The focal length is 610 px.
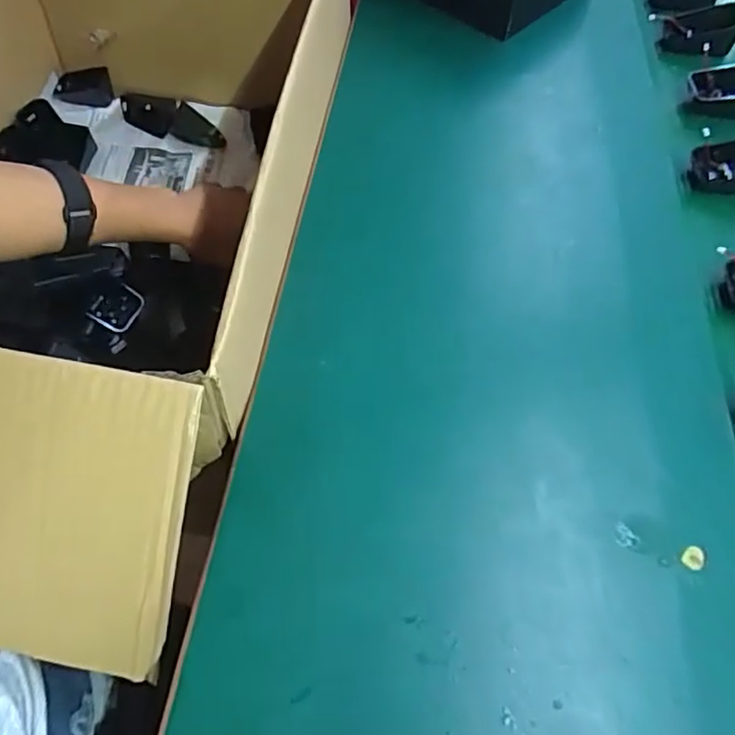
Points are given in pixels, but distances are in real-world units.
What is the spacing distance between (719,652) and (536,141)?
372 mm

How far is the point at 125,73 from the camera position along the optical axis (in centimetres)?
72.4

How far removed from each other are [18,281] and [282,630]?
1.241ft

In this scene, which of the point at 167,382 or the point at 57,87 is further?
the point at 57,87

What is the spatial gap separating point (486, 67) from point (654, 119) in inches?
6.62

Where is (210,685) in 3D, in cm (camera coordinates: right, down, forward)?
(-8.6, 16.1, 34.8)

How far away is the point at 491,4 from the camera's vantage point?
569 mm

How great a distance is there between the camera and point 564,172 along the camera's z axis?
0.496m

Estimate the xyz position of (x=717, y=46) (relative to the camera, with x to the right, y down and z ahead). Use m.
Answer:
(0.354, -0.335, 0.609)

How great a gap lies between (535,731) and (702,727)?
0.271 feet

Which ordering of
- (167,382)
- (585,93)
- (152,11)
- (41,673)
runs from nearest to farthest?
(167,382) < (41,673) < (585,93) < (152,11)

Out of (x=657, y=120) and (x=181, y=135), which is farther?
(x=181, y=135)

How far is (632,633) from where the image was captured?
35.1 cm

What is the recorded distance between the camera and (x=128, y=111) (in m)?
0.700

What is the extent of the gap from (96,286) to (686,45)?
632 millimetres

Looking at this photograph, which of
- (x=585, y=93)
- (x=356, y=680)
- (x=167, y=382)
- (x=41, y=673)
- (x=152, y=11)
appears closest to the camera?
(x=167, y=382)

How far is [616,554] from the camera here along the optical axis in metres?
0.370

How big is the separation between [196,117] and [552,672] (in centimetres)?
63.9

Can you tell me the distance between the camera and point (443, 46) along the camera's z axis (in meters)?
0.588

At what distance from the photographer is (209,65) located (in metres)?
0.707

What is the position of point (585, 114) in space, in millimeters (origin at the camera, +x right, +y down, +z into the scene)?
(193, -233, 534)

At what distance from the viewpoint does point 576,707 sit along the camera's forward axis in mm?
336

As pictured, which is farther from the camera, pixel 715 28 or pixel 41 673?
pixel 715 28
